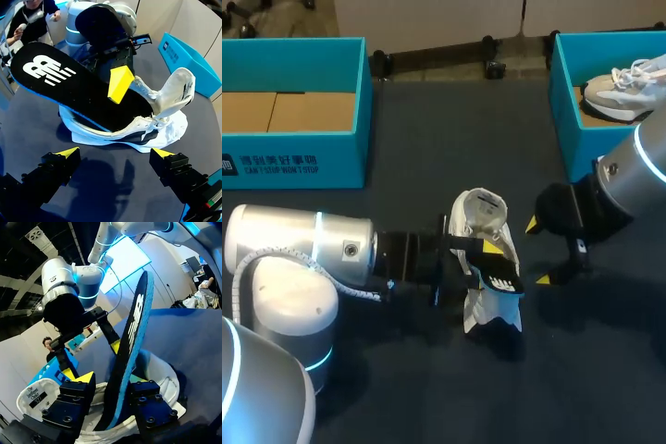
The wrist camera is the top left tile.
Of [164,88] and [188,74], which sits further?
[164,88]

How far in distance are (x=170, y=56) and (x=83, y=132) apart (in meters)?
0.512

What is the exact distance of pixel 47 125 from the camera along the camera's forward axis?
207 millimetres

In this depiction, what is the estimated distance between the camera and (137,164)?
18.6cm

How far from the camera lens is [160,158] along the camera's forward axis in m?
0.084

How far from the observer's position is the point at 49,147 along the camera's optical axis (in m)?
0.183

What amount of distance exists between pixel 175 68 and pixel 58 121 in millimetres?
483

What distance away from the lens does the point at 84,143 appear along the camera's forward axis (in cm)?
19.5

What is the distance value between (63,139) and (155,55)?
58.3cm

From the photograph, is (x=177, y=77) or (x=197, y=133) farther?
(x=197, y=133)

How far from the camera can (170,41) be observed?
1.131 feet

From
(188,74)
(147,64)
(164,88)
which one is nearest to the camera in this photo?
(188,74)

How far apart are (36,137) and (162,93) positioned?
295 mm

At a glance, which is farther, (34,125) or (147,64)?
(147,64)

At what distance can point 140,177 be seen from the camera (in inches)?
6.80

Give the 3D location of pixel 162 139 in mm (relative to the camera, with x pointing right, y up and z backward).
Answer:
(103, -58, -172)

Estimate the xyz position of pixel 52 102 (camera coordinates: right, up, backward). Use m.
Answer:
(-0.166, 0.026, -0.239)

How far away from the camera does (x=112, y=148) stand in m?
0.201

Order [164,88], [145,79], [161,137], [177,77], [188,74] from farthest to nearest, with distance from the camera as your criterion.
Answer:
[145,79], [161,137], [164,88], [177,77], [188,74]

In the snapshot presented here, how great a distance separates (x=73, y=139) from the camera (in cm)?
19.4

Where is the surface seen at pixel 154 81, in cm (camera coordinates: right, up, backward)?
(15.8, 11.1, -32.2)

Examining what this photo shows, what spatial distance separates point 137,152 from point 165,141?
2.68 inches

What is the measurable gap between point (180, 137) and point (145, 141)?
102mm
